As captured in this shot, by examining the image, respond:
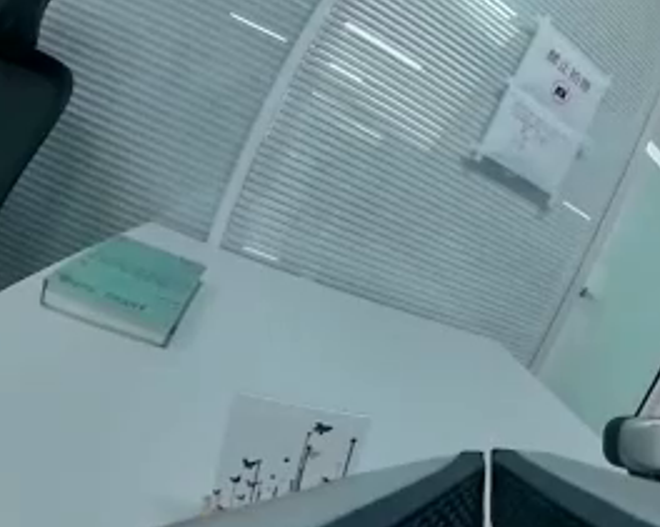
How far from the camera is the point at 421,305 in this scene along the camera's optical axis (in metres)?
1.101

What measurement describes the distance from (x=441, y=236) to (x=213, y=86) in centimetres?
71.1

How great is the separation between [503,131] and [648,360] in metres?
1.454

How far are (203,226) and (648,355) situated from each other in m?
1.966

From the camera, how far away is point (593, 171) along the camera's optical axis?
3.392ft

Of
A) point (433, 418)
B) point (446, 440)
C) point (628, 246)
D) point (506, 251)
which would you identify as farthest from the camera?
point (628, 246)

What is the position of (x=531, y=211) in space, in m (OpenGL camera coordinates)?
(0.611, 0.172, -1.057)

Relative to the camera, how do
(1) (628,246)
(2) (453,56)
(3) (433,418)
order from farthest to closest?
(1) (628,246) > (2) (453,56) > (3) (433,418)

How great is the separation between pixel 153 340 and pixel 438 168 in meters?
0.805

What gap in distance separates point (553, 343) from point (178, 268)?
1.193 meters

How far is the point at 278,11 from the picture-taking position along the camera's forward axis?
89.7 cm

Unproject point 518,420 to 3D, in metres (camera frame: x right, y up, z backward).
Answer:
(0.321, -0.295, -0.596)

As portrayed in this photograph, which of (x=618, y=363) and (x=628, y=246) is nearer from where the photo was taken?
(x=628, y=246)

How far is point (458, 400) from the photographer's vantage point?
621 millimetres

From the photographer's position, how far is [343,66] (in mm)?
934

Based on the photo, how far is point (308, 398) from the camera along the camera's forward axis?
512 millimetres

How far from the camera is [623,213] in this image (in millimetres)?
1151

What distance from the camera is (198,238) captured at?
39.96 inches

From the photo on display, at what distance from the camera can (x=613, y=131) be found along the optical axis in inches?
39.43

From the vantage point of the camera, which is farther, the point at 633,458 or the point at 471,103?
the point at 471,103

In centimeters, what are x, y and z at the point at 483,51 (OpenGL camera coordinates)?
(38.7, 61.3, -93.0)

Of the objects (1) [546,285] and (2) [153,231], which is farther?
(1) [546,285]

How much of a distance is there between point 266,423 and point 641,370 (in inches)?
77.98
